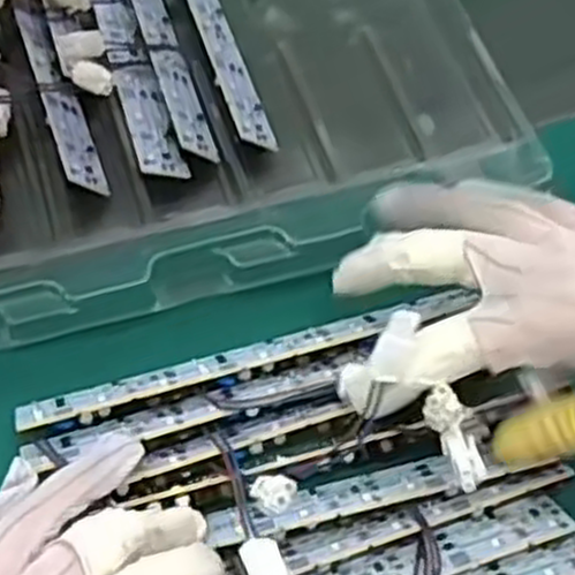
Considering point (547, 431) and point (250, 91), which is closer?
point (547, 431)

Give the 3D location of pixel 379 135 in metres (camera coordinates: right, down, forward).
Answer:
(0.043, -0.071, 0.420)

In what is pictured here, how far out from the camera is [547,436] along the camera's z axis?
315 mm

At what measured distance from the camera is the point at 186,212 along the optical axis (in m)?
0.397

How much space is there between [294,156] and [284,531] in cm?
17.8

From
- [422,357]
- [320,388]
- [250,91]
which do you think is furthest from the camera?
[250,91]

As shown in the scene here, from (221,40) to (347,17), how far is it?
0.238 ft

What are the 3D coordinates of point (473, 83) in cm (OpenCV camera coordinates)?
(9.0, -9.9, 44.2)

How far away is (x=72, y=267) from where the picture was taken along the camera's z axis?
1.180 ft

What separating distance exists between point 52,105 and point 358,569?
0.781ft

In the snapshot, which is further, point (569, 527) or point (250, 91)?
point (250, 91)

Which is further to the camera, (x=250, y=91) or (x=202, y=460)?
(x=250, y=91)

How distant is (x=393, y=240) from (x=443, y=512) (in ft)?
0.336

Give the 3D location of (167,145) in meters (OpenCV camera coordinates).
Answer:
(-0.053, -0.063, 0.398)

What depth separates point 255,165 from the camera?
422 millimetres

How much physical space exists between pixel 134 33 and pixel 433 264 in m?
0.201

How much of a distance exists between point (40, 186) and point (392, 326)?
184 millimetres

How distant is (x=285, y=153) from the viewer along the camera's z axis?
421 millimetres

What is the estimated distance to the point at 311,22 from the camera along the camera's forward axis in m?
0.464

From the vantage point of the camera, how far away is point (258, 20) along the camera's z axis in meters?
0.465

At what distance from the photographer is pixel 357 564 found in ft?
1.084

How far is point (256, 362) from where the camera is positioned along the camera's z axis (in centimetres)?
35.1

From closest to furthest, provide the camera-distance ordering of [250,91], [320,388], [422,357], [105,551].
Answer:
[105,551], [422,357], [320,388], [250,91]
